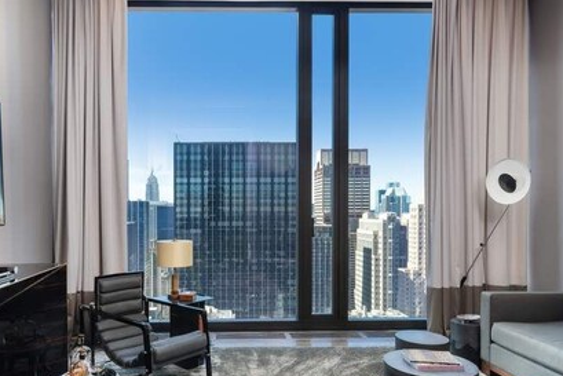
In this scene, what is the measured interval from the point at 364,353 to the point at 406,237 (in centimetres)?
138

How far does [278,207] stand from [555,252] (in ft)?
8.41

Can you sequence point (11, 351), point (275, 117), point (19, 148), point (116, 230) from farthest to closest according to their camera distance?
point (275, 117), point (116, 230), point (19, 148), point (11, 351)

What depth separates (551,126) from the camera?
13.8 feet

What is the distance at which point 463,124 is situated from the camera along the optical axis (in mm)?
4293

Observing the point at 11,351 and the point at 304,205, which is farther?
the point at 304,205

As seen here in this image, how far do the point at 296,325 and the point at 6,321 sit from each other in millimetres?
2757

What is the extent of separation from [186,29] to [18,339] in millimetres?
3319

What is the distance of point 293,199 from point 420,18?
7.53ft

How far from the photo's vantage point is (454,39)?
4318mm

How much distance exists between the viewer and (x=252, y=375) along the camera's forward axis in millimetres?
3035

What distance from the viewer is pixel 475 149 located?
4.28 metres

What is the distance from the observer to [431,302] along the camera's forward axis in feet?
13.5

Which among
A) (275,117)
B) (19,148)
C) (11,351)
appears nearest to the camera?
(11,351)

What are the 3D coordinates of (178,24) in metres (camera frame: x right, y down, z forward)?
(-1.08, -1.67, 4.37)

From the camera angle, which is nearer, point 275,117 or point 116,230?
point 116,230

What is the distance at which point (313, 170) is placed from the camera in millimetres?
4443

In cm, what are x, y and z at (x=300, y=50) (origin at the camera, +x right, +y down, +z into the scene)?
(17, -139, 447)

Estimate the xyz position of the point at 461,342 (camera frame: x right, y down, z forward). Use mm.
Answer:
(1413, 1231, 3422)

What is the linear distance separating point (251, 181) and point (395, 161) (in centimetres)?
151

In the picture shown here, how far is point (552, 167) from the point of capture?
165 inches

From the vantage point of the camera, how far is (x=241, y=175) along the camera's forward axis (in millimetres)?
4392

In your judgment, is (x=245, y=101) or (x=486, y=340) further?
(x=245, y=101)
